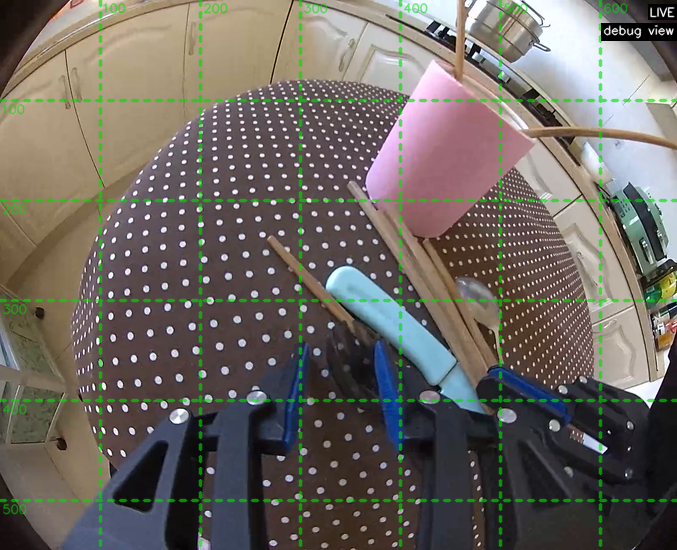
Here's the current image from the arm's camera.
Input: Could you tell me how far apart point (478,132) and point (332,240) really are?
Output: 10.6 centimeters
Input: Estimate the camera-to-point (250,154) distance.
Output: 16.6 centimeters
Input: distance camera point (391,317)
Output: 14.3 centimeters
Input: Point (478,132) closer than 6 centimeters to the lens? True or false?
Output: false
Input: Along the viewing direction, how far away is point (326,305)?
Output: 13.8 centimeters
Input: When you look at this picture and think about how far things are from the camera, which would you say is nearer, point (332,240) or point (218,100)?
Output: point (332,240)
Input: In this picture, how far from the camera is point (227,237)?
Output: 13.6 centimeters
